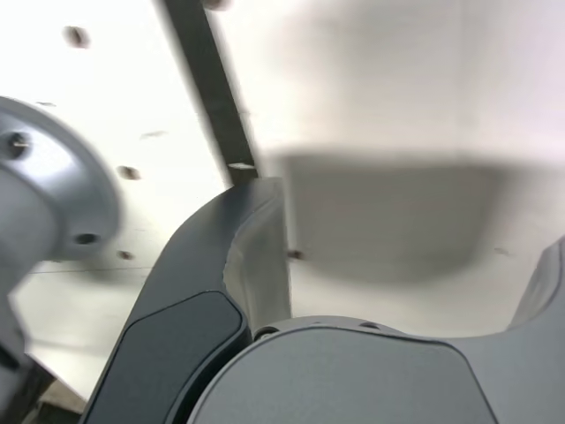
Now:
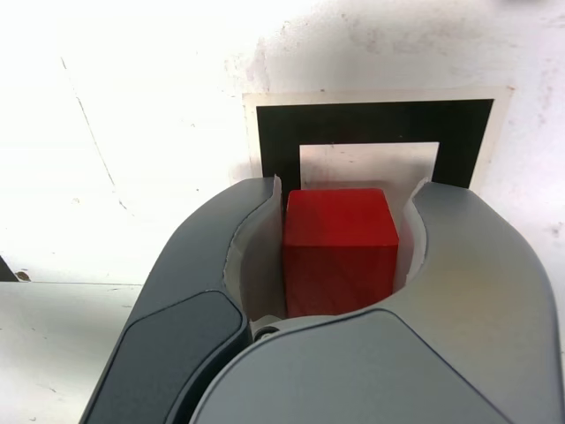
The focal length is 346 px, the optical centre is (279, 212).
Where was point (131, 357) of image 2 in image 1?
on the gripper
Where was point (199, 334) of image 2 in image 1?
on the gripper
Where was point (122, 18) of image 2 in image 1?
out of view
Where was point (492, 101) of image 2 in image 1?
out of view
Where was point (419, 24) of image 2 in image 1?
out of view
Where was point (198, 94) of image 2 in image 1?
out of view
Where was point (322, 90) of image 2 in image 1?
out of view
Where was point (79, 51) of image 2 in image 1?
out of view
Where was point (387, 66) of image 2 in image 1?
out of view
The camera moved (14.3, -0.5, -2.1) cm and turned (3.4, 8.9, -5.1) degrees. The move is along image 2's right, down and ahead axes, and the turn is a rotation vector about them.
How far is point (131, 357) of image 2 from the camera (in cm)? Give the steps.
Match in image 1: it moves with the camera, so can't triangulate
Estimated depth: about 6.5 cm
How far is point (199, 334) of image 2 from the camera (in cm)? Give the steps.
Match in image 1: it moves with the camera, so can't triangulate
Estimated depth: about 6.7 cm
